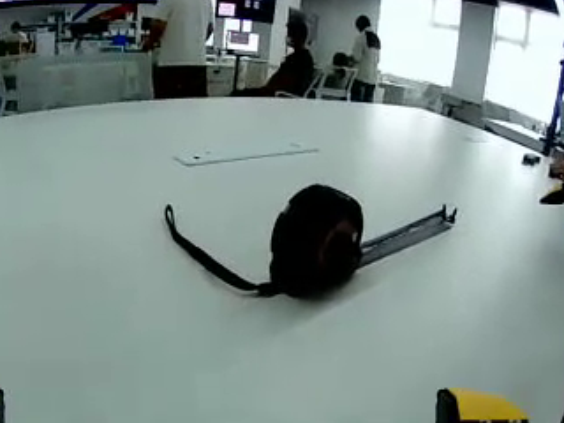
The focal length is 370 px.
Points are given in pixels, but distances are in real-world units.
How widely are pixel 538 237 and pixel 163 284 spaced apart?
2.156 ft

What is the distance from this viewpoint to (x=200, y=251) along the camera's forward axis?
1.227ft

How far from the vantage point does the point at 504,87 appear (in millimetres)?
4697

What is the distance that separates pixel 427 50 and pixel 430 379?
6557 millimetres

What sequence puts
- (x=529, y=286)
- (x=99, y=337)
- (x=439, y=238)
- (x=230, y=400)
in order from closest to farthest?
1. (x=230, y=400)
2. (x=99, y=337)
3. (x=529, y=286)
4. (x=439, y=238)

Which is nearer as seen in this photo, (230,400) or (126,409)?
(126,409)

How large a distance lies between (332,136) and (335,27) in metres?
6.754

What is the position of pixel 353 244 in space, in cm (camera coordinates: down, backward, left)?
(3.0, -33.7, -6.6)

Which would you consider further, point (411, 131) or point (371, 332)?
point (411, 131)

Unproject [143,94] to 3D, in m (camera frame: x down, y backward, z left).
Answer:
(-0.395, -1.131, 0.451)

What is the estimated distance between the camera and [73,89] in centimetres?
97.9

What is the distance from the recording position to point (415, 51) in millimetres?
5798

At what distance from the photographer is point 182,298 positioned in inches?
12.23

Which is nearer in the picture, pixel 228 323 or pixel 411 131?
pixel 228 323

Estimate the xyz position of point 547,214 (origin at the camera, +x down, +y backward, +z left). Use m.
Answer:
(0.000, -0.738, -0.653)

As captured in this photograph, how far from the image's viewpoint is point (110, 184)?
507 millimetres

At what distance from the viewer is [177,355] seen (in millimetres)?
251

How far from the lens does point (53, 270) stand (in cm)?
30.8

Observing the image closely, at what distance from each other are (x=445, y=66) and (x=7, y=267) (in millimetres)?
6432

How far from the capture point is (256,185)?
57.8 centimetres

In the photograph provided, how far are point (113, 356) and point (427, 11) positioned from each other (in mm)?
6871

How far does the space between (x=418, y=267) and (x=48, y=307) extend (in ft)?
1.298

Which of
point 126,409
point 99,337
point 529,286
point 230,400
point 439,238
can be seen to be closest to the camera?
point 126,409
